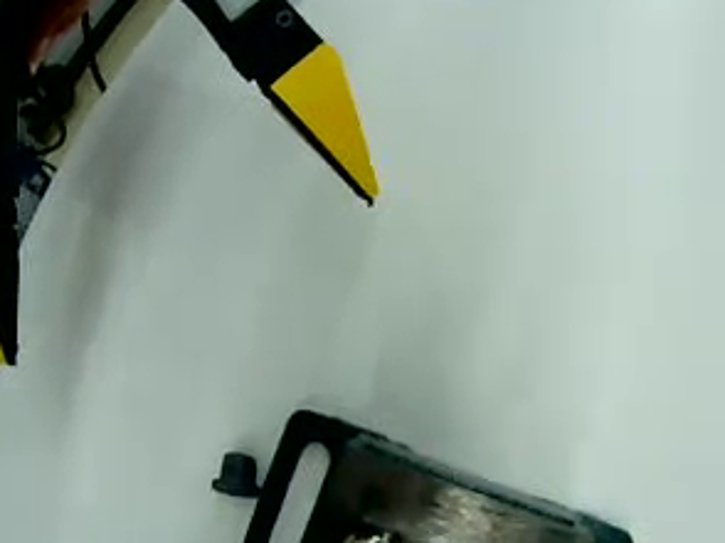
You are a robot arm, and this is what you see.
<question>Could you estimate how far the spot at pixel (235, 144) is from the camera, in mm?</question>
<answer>233 mm or so.</answer>
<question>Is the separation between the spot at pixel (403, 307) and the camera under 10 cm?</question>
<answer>nope</answer>
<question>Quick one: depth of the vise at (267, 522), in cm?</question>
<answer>17.5 cm, roughly.</answer>
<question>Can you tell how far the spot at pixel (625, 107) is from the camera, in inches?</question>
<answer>It's about 8.4 in away.</answer>
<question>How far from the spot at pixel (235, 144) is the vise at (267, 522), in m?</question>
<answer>Around 0.163 m.</answer>
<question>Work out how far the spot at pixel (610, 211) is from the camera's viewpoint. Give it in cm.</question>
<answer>Estimated at 19.9 cm.</answer>
